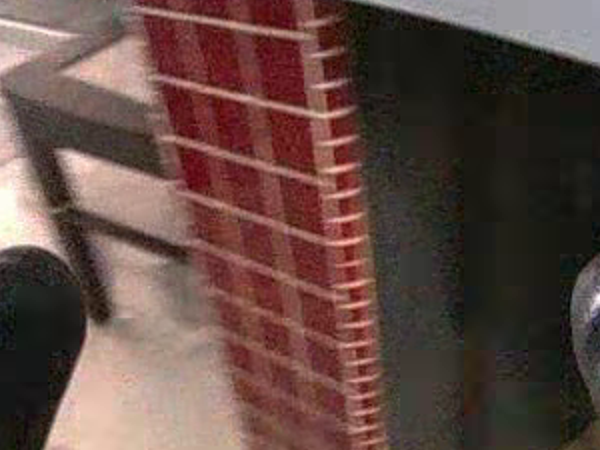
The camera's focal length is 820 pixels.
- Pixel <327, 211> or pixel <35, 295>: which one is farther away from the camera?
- Pixel <327, 211>
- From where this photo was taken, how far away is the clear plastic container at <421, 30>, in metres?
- Clear plastic container not found
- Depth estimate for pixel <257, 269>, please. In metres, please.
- Roughly 0.61 metres
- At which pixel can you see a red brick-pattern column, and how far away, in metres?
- <251, 153>, 0.54 metres
